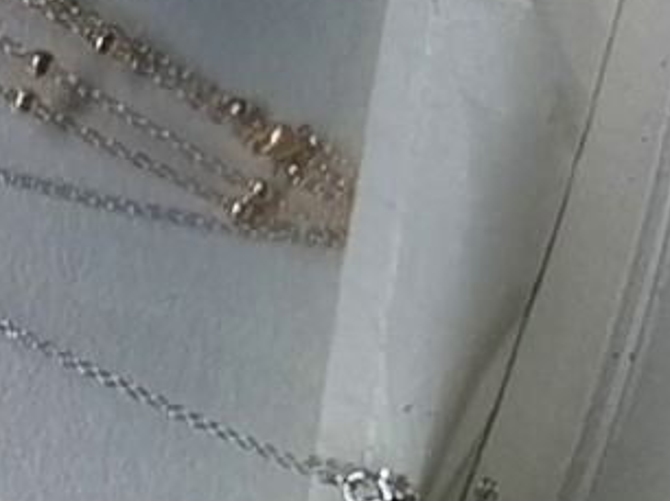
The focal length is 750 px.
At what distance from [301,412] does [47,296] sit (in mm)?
42

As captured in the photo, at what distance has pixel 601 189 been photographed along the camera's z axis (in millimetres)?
130

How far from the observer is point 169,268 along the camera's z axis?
0.10 meters

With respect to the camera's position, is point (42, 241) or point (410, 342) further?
point (410, 342)

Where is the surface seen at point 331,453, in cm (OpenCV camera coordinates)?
(-0.1, 3.2, 11.4)

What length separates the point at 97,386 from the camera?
0.321ft

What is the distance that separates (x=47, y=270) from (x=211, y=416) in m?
0.03

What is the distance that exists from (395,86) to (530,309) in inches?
1.83

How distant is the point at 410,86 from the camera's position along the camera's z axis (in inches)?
4.69

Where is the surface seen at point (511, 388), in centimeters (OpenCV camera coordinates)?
(3.1, 2.4, 12.8)

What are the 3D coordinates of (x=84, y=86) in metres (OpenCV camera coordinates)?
(-0.034, -0.022, 0.096)

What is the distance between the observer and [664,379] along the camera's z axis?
122 millimetres

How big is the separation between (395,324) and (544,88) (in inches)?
1.96

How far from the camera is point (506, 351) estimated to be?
0.13m

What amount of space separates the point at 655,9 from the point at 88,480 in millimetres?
127

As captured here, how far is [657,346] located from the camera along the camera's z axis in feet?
0.40

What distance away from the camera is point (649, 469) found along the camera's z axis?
0.12m

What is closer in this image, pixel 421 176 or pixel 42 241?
pixel 42 241

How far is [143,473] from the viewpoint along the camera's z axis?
101mm

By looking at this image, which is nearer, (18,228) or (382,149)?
(18,228)

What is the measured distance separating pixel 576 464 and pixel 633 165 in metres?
0.05
